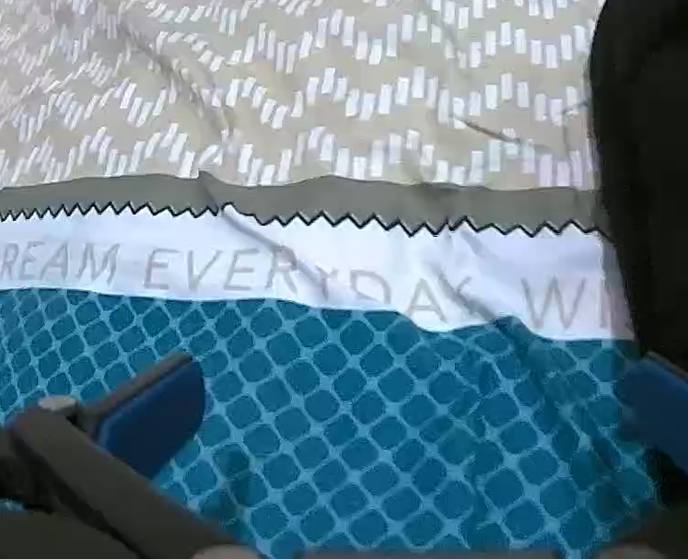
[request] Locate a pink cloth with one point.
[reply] I can't answer that: there isn't a pink cloth in the photo.
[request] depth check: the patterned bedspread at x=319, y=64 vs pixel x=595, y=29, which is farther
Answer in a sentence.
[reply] Between the patterned bedspread at x=319, y=64 and pixel x=595, y=29, the object deeper in the scene is the patterned bedspread at x=319, y=64.
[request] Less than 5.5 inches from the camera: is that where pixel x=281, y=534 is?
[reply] No.
